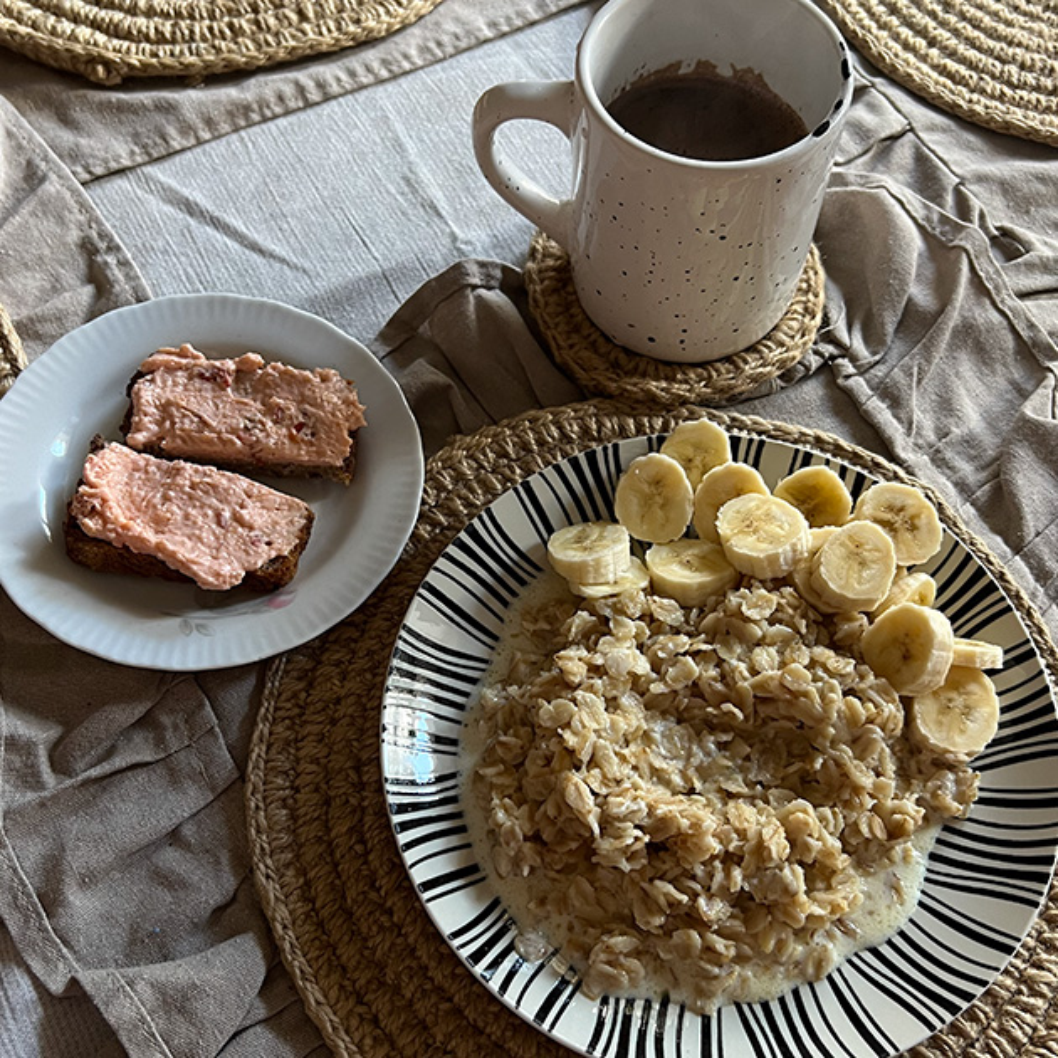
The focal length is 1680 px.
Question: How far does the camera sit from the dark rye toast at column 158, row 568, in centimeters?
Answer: 63.8

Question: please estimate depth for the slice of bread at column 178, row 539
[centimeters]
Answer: 63.4

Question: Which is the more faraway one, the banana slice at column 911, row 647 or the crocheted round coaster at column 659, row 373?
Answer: crocheted round coaster

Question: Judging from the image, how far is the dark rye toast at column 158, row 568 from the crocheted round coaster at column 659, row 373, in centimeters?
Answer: 21.9

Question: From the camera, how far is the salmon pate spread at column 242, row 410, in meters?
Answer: 0.670

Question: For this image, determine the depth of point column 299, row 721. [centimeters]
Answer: 62.9

